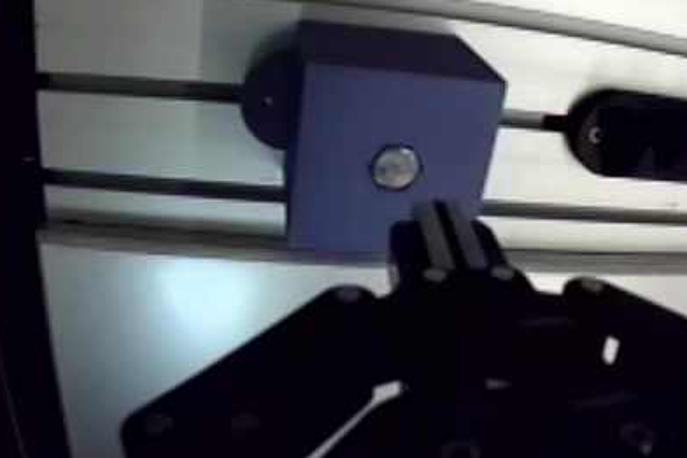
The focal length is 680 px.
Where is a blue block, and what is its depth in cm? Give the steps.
Location: (402, 90)
Endpoints: (295, 134), (490, 153)
Size in pixels = sqrt((490 - 295)^2 + (153 - 134)^2) = 196 px
Real size: about 7.5 cm
Distance = focal length * real size / size in pixels = 680 * 7.5 / 196 = 26.0 cm
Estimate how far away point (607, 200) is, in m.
0.345
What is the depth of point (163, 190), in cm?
32.9
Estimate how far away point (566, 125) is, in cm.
32.6
